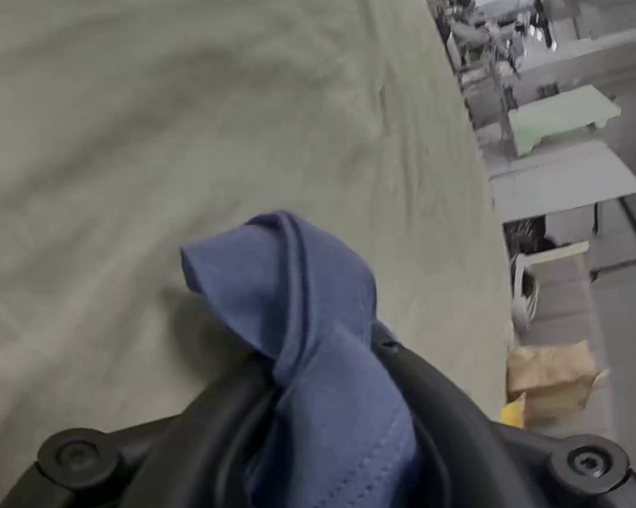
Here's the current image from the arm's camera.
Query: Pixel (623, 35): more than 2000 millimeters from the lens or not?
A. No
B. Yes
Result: B
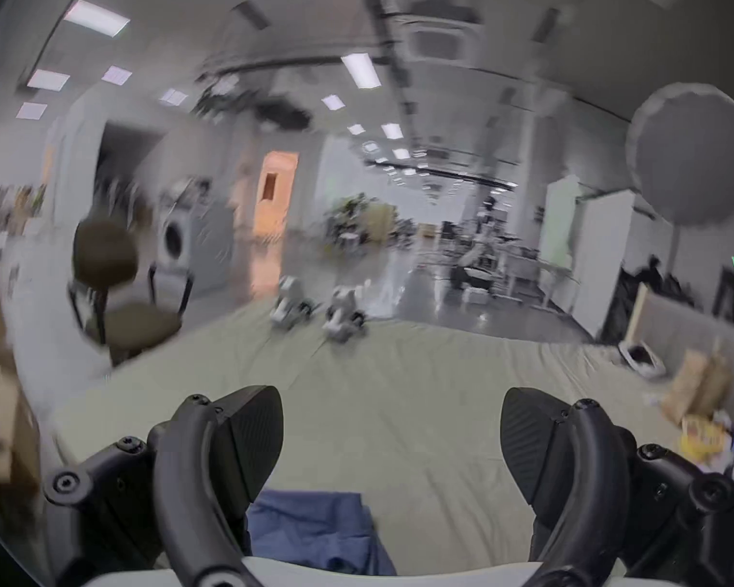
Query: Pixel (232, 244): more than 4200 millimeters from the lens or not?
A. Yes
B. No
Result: B
